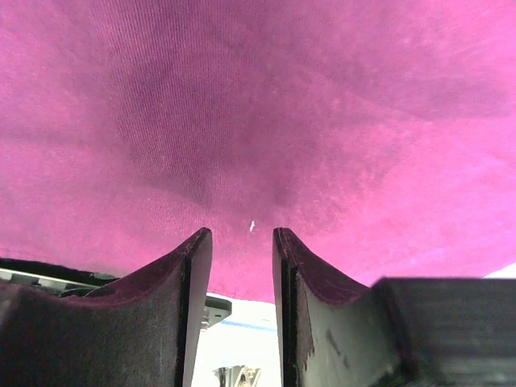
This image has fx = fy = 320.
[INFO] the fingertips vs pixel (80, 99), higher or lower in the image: Lower
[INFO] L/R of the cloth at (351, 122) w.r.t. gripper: Right
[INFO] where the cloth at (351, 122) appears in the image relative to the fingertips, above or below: Above
